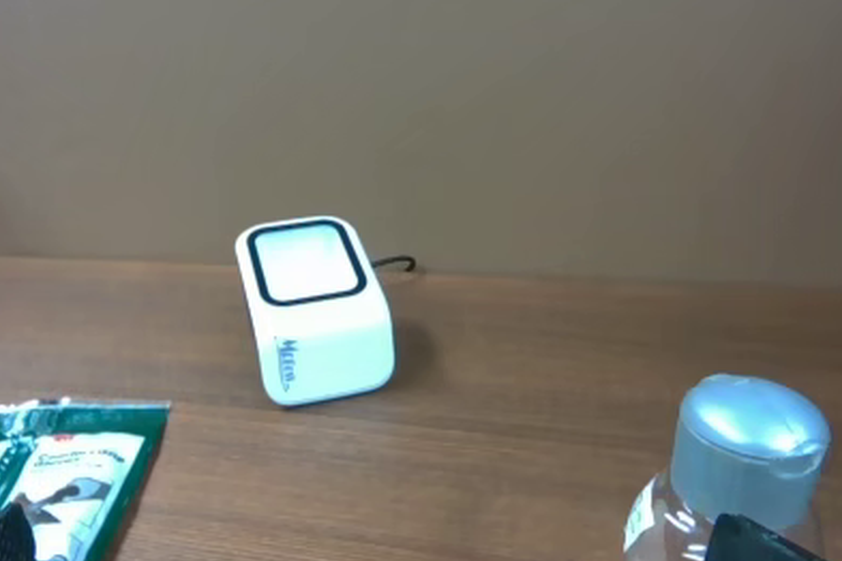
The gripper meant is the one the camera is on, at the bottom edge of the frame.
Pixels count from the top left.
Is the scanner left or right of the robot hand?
Left.
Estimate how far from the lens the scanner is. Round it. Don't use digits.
Seventeen inches.
